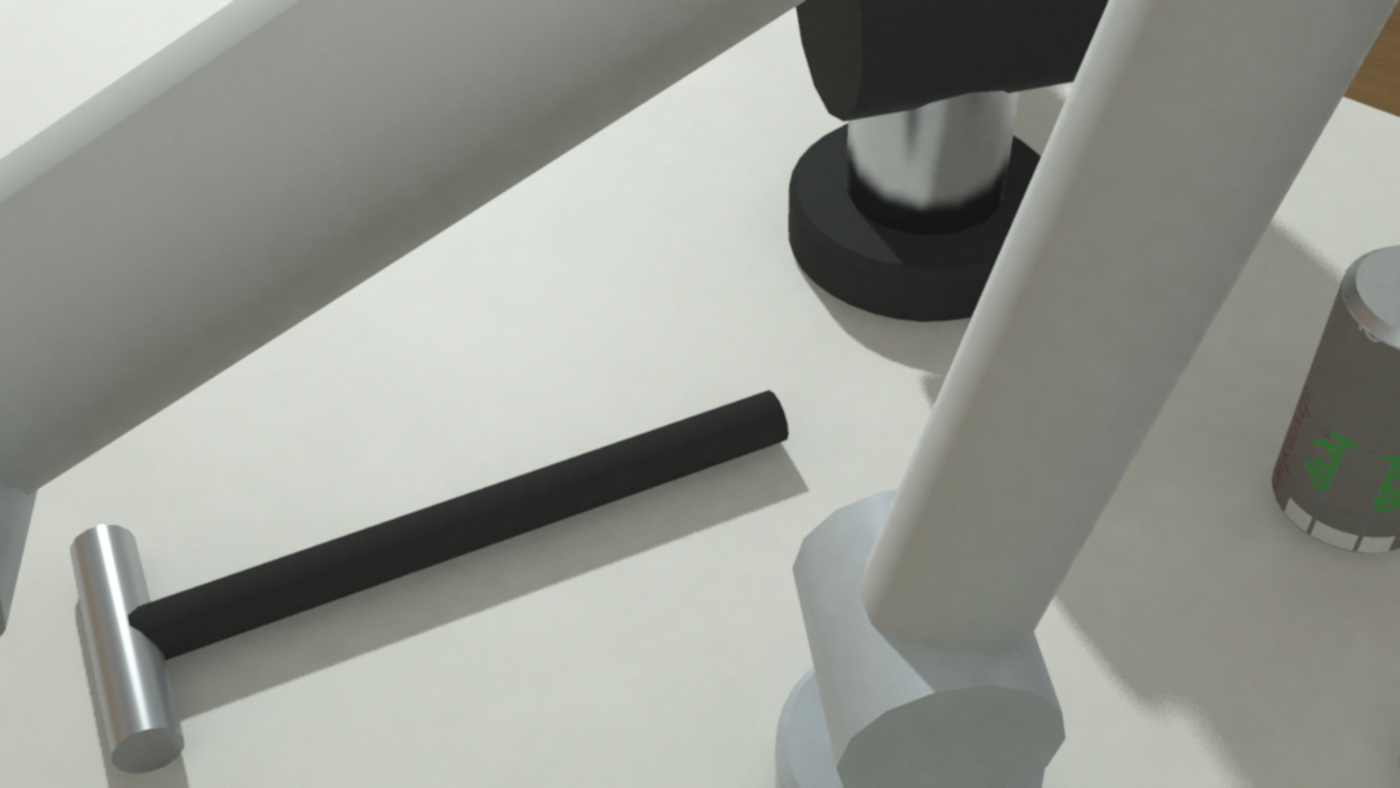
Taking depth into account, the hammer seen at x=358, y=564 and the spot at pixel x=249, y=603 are 4.6 centimeters apart.
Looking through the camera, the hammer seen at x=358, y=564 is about 63.2 centimeters away.
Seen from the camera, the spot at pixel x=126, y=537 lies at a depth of 64.7 centimeters.
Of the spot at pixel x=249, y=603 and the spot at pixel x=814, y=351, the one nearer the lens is the spot at pixel x=249, y=603.
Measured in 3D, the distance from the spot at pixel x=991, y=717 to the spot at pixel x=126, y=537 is 37.9 centimeters.
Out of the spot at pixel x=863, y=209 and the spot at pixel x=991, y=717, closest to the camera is the spot at pixel x=991, y=717.
